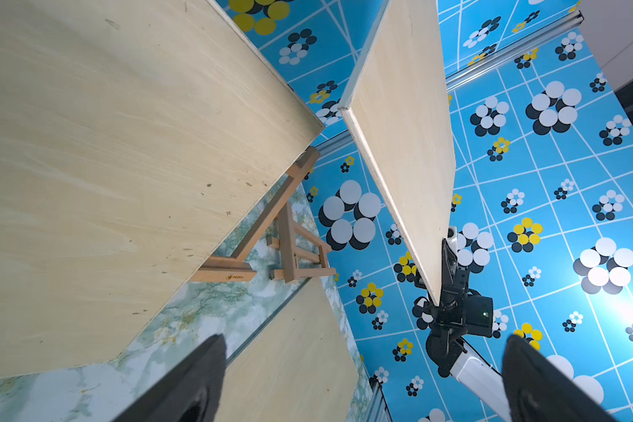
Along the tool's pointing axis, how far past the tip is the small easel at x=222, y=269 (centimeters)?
About 27.7 centimeters.

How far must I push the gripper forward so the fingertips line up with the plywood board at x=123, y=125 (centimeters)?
About 10.0 centimeters.

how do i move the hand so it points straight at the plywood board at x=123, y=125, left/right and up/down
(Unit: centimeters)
Left by 13.7 centimeters, up by 4.5 centimeters.

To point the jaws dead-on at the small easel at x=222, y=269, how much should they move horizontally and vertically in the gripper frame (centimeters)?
Left by 21.0 centimeters, down by 21.2 centimeters.

